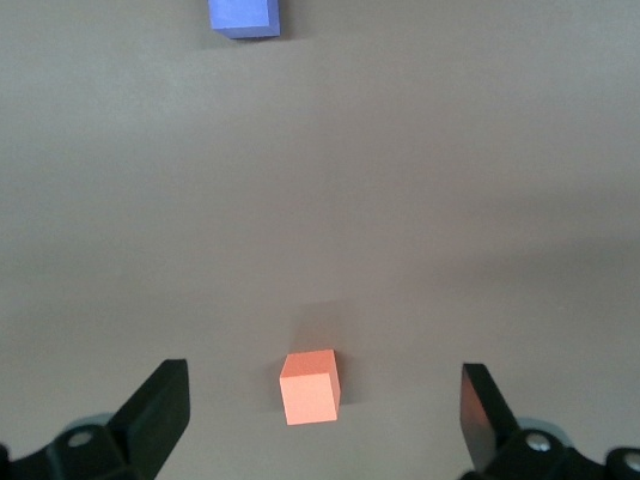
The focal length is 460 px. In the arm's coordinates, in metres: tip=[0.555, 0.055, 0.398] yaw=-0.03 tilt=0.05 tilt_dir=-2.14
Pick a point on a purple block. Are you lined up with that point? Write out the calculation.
Purple block: at (239, 0)
Spot straight below the gripper: (356, 198)
Gap right in the image ≈ -0.111 m
Gap up in the image ≈ 0.211 m
Image right, in the arm's axes = (cos(yaw), sin(yaw)) = (cos(-0.03), sin(-0.03)) = (1.000, -0.030)
Image up, in the arm's axes = (-sin(yaw), cos(yaw)) = (0.030, 1.000)
Move = gap right × image right + gap up × image up = -0.111 × (1.000, -0.030) + 0.211 × (0.030, 1.000) = (-0.105, 0.214) m
New position = tip + move = (0.555, 0.055) + (-0.105, 0.214) = (0.450, 0.269) m
Distance to move = √((-0.105)² + 0.214²) = 0.238 m
Lined up (within 0.02 m)? 0.238 ≥ 0.02, so no
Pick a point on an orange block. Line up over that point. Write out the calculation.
Orange block: at (309, 386)
Spot straight below the gripper: (356, 198)
Gap right in the image ≈ -0.058 m
Gap up in the image ≈ -0.215 m
Image right, in the arm's axes = (cos(yaw), sin(yaw)) = (cos(-0.03), sin(-0.03)) = (1.000, -0.030)
Image up, in the arm's axes = (-sin(yaw), cos(yaw)) = (0.030, 1.000)
Move = gap right × image right + gap up × image up = -0.058 × (1.000, -0.030) + (-0.215) × (0.030, 1.000) = (-0.064, -0.213) m
New position = tip + move = (0.555, 0.055) + (-0.064, -0.213) = (0.491, -0.158) m
Distance to move = √((-0.064)² + (-0.213)²) = 0.222 m
Lined up to begin with (within 0.02 m)? 0.222 ≥ 0.02, so no
